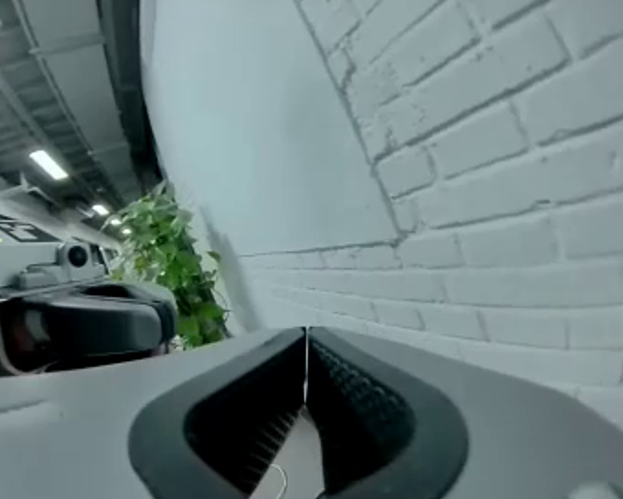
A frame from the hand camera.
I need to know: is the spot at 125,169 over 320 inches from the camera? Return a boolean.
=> False
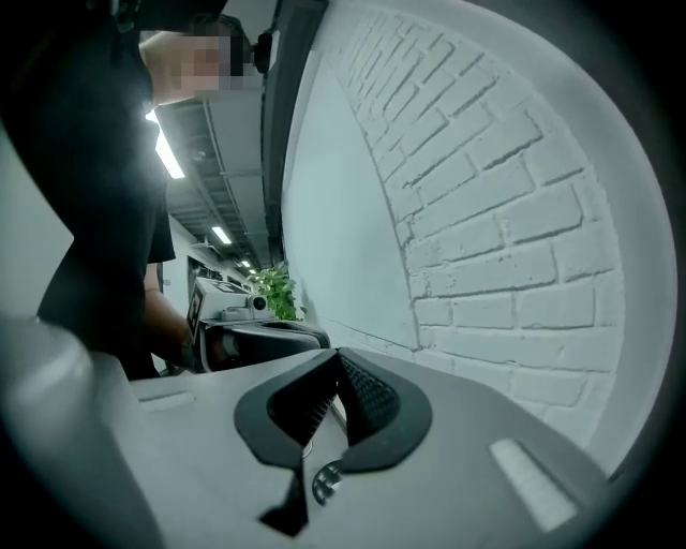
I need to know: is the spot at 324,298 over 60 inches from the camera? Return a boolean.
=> False
